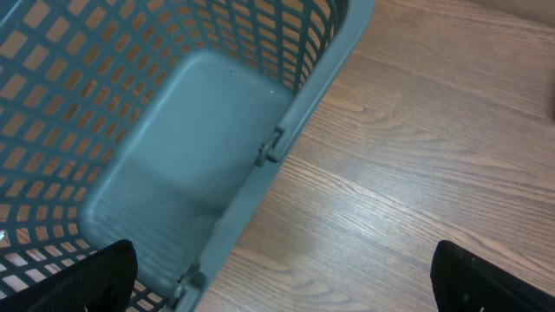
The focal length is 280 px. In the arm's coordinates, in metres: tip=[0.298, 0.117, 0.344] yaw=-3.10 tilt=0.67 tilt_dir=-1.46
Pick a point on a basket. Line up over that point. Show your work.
Basket: at (162, 94)
Going straight down, the gripper lands at: (289, 225)
Gap right in the image ≈ -0.210 m
Gap up in the image ≈ 0.212 m
Image right, in the arm's axes = (cos(yaw), sin(yaw)) = (cos(-3.10), sin(-3.10)) = (-0.999, -0.042)
Image up, in the arm's axes = (-sin(yaw), cos(yaw)) = (0.042, -0.999)
Move = gap right × image right + gap up × image up = -0.210 × (-0.999, -0.042) + 0.212 × (0.042, -0.999) = (0.219, -0.203) m
New position = tip + move = (0.298, 0.117) + (0.219, -0.203) = (0.517, -0.086) m
Length of the move = √(0.219² + (-0.203)²) = 0.299 m
Lined up before moving (within 0.02 m)? 0.299 ≥ 0.02, so no
